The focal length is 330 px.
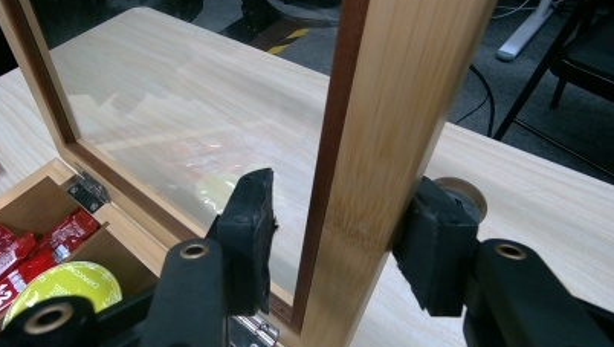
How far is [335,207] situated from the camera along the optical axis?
0.085 meters

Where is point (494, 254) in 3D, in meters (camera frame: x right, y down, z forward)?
(0.038, 0.016, 0.067)

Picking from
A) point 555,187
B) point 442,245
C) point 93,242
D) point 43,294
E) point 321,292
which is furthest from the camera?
point 555,187

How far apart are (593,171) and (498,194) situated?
1.037 m

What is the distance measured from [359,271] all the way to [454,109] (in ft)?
4.298

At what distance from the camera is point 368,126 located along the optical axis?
6.8cm

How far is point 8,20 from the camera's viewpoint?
0.165 meters

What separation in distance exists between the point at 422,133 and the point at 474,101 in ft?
4.540

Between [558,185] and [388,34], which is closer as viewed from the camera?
[388,34]

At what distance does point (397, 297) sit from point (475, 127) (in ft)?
3.707

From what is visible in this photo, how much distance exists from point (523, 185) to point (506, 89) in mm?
1223

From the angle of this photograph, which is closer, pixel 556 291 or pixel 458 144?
pixel 556 291

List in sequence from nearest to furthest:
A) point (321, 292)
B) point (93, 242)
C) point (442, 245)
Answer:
point (442, 245), point (321, 292), point (93, 242)

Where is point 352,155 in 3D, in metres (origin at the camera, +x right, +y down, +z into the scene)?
(0.010, -0.004, 0.074)

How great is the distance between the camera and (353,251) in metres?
0.089

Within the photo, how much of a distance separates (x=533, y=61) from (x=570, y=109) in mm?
292

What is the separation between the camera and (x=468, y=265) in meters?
0.074

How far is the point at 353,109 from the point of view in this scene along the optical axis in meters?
0.068

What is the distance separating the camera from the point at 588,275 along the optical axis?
0.765 ft

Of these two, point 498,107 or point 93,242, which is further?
point 498,107

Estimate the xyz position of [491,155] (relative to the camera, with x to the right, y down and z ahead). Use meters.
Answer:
(0.167, -0.017, 0.302)

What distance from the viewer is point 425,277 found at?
77 mm

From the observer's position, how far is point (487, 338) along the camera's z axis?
6.6 centimetres
